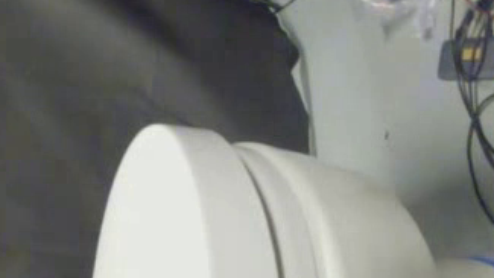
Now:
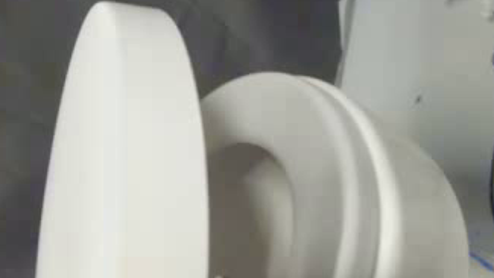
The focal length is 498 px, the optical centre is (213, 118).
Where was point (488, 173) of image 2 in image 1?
[470, 179]
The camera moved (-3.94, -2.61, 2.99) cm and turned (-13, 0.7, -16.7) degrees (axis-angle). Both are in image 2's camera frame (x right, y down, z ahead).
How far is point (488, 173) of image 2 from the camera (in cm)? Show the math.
Match in image 1: (470, 179)
Lens distortion: too large to triangulate
Depth ≈ 52.0 cm
